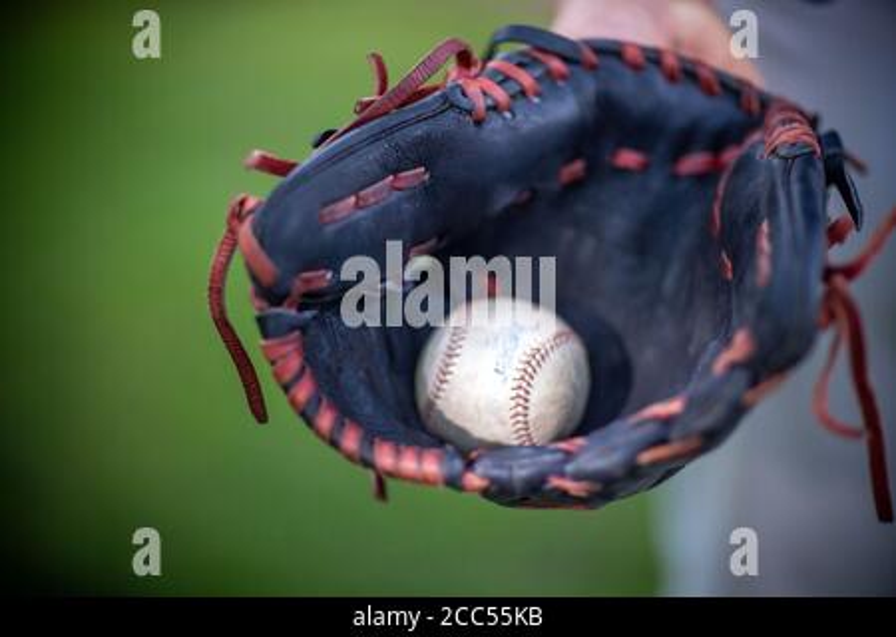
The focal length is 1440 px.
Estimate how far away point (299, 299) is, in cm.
56.1
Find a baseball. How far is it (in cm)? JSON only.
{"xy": [502, 377], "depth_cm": 61.7}
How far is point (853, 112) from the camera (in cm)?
79.5
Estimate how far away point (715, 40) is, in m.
0.762
